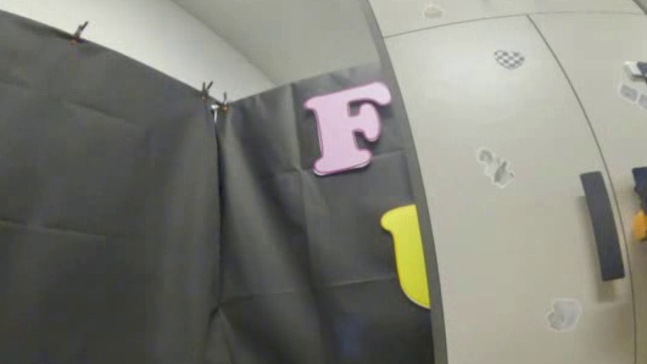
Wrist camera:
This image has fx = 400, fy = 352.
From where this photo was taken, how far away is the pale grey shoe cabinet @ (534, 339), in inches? ~17.4 inches
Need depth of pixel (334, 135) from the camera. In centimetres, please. ~140.7 centimetres
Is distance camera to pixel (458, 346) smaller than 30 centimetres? no
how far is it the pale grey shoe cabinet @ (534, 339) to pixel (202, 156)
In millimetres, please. ~1361 millimetres
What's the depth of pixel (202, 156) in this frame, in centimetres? ~150.5 centimetres
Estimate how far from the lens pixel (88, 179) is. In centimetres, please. ~96.3 centimetres
